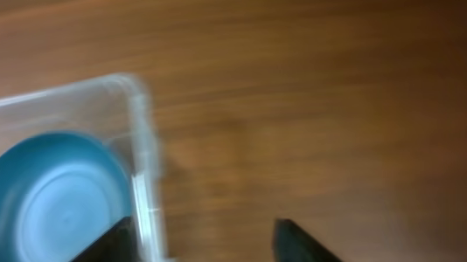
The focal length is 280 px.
my fingertips and the container located at <98, 106>, less than 20 cm apart? Answer yes or no.
=> No
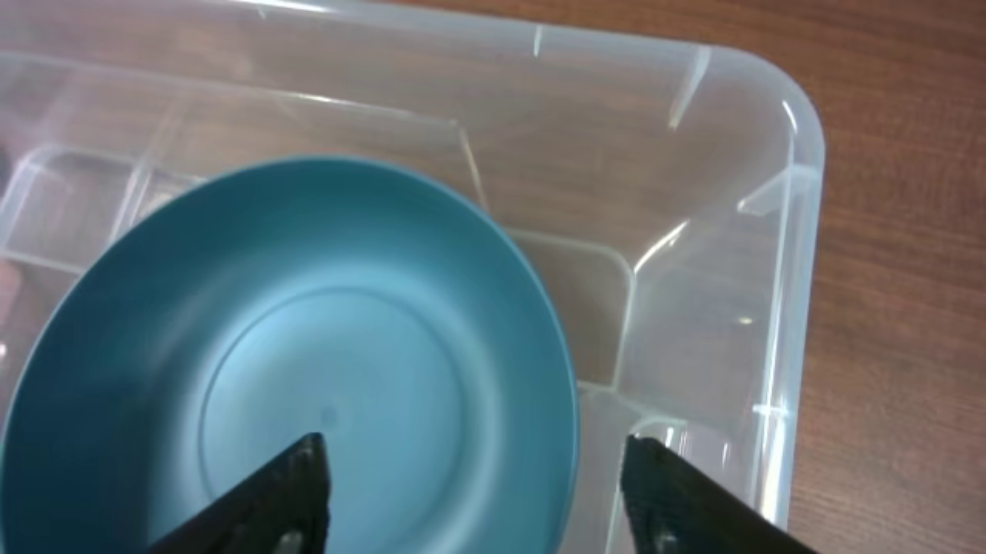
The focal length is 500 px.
my fingertips and the container located at <117, 86>, less than 50 cm apart? Answer yes or no.
=> Yes
